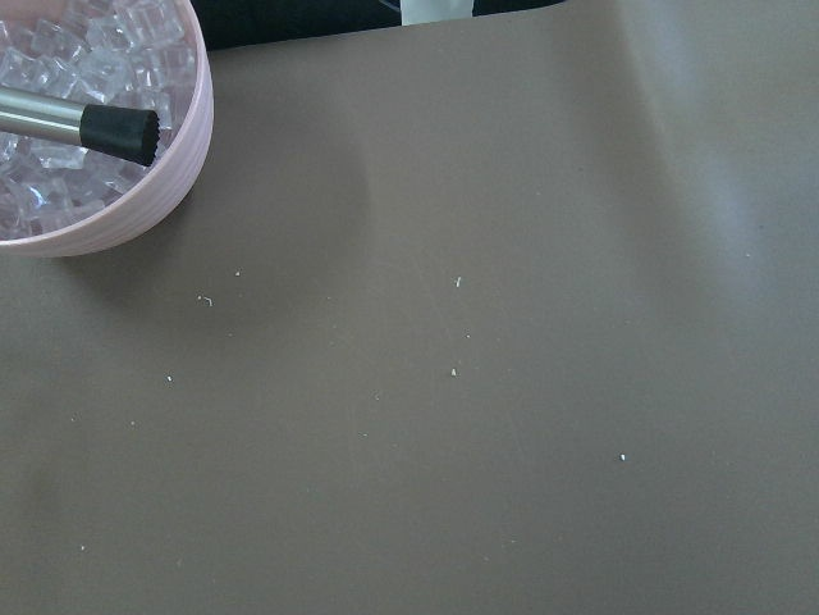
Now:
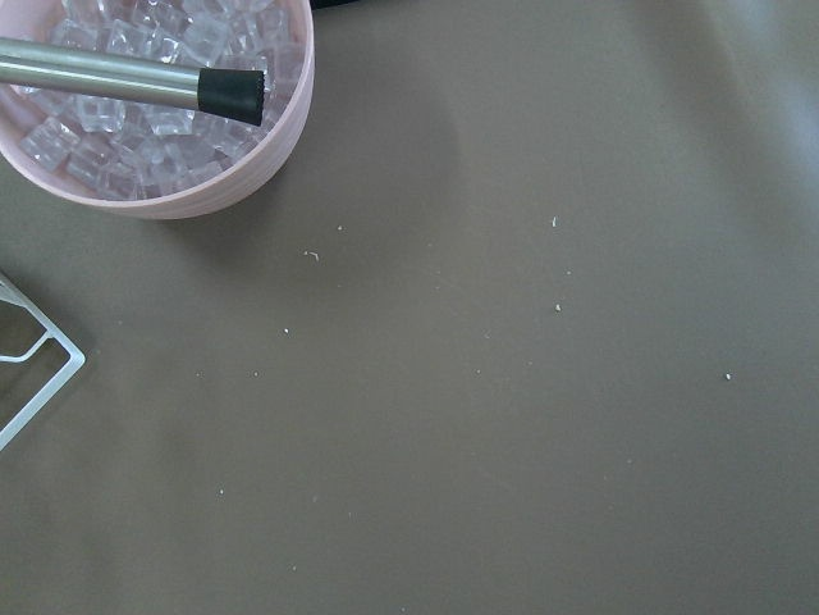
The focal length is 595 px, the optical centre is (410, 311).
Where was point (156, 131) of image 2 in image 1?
[46, 164]
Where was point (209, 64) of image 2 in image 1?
[103, 100]
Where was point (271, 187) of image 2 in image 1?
[172, 226]
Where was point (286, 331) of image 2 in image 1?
[169, 379]
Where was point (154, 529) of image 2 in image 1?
[7, 583]
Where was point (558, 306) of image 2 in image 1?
[454, 371]
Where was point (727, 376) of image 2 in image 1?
[621, 456]
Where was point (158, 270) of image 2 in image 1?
[44, 306]
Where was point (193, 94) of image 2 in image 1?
[76, 130]
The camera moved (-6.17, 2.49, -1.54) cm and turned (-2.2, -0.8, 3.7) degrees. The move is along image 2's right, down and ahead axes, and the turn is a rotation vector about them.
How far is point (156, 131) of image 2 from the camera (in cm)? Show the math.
In image 1: (46, 164)
Lens distortion: small
Corrected for the turn = (46, 164) rotated by (2.2, 0.8, -3.7) degrees = (45, 165)
Shift in x = 45 − 156 = -111 px
Pixels from centre = 45 − 410 = -365 px
Depth = (focal length × move right − pixels from centre × move ahead) ÷ shift = (595 × (-6.17) − (-365) × (-1.54)) ÷ (-111) = (-3671.15 − 562.1) ÷ (-111) = -4233.25 ÷ (-111) = 38.1 cm
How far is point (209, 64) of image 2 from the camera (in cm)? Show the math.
In image 1: (103, 100)
Lens distortion: small
Corrected for the turn = (103, 100) rotated by (2.2, 0.8, -3.7) degrees = (96, 96)
Shift in x = 96 − 209 = -113 px
Pixels from centre = 96 − 410 = -314 px
Depth = (focal length × move right − pixels from centre × move ahead) ÷ shift = (595 × (-6.17) − (-314) × (-1.54)) ÷ (-113) = (-3671.15 − 483.56) ÷ (-113) = -4154.71 ÷ (-113) = 36.8 cm
